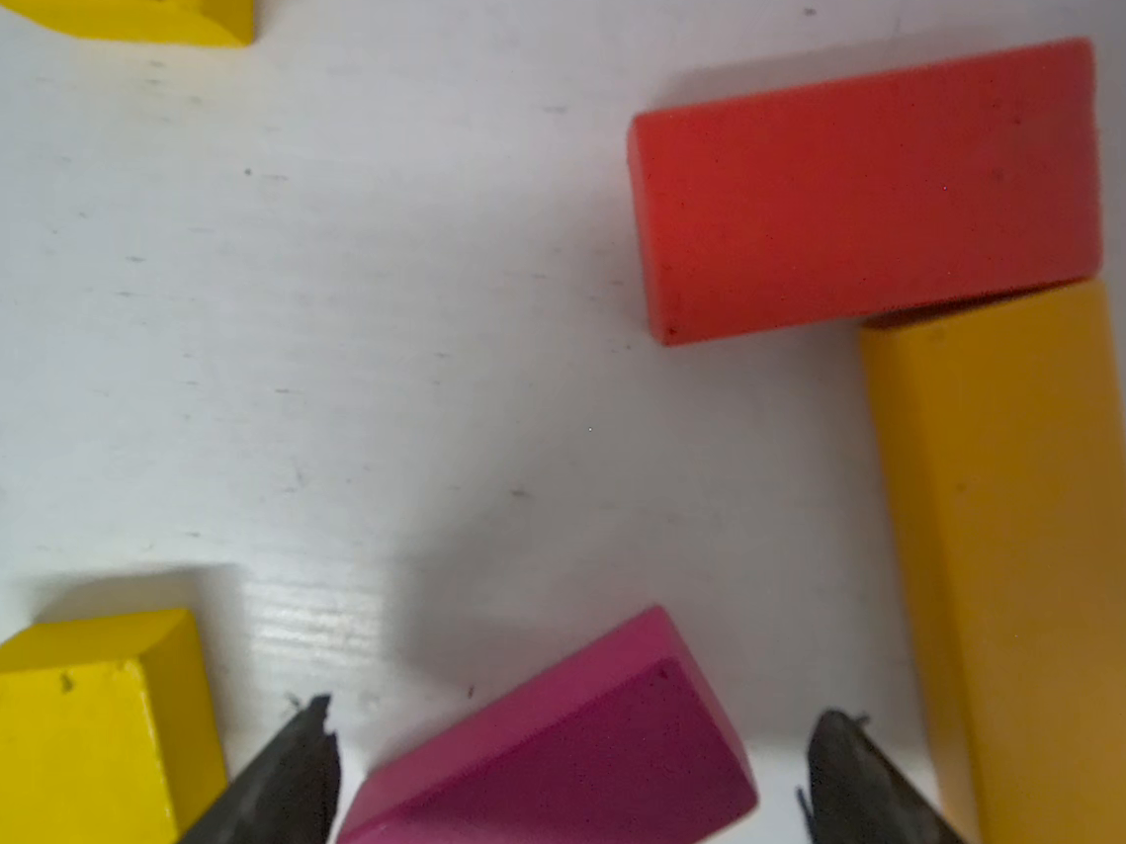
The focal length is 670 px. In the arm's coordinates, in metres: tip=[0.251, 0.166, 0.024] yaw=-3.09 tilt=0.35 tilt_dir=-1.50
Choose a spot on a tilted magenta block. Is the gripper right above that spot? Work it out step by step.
Tilted magenta block: pixel (547, 793)
Going straight down, the gripper lands at: (586, 750)
Gap right in the image ≈ -0.005 m
Gap up in the image ≈ -0.007 m
Image right, in the arm's axes = (cos(yaw), sin(yaw)) = (cos(-3.09), sin(-3.09)) = (-0.999, -0.052)
Image up, in the arm's axes = (-sin(yaw), cos(yaw)) = (0.052, -0.999)
Move = gap right · image right + gap up · image up = -0.005 · (-0.999, -0.052) + (-0.007) · (0.052, -0.999) = (0.005, 0.007) m
Goal = tip + move = (0.251, 0.166) + (0.005, 0.007) = (0.256, 0.173) m
Length of the move = √(0.005² + 0.007²) = 0.009 m
Lined up (within 0.02 m)? 0.009 < 0.02, so yes
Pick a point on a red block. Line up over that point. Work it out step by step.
Red block: pixel (865, 190)
Going straight down, the gripper lands at: (586, 750)
Gap right in the image ≈ 0.037 m
Gap up in the image ≈ 0.073 m
Image right, in the arm's axes = (cos(yaw), sin(yaw)) = (cos(-3.09), sin(-3.09)) = (-0.999, -0.052)
Image up, in the arm's axes = (-sin(yaw), cos(yaw)) = (0.052, -0.999)
Move = gap right · image right + gap up · image up = 0.037 · (-0.999, -0.052) + 0.073 · (0.052, -0.999) = (-0.033, -0.075) m
Goal = tip + move = (0.251, 0.166) + (-0.033, -0.075) = (0.218, 0.091) m
Length of the move = √((-0.033)² + (-0.075)²) = 0.082 m
Lined up already (within 0.02 m)? 0.082 ≥ 0.02, so no
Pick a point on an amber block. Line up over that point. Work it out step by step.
Amber block: pixel (1026, 590)
Going straight down, the gripper lands at: (586, 750)
Gap right in the image ≈ 0.063 m
Gap up in the image ≈ 0.022 m
Image right, in the arm's axes = (cos(yaw), sin(yaw)) = (cos(-3.09), sin(-3.09)) = (-0.999, -0.052)
Image up, in the arm's axes = (-sin(yaw), cos(yaw)) = (0.052, -0.999)
Move = gap right · image right + gap up · image up = 0.063 · (-0.999, -0.052) + 0.022 · (0.052, -0.999) = (-0.062, -0.025) m
Goal = tip + move = (0.251, 0.166) + (-0.062, -0.025) = (0.189, 0.141) m
Length of the move = √((-0.062)² + (-0.025)²) = 0.067 m
Lined up already (within 0.02 m)? 0.067 ≥ 0.02, so no
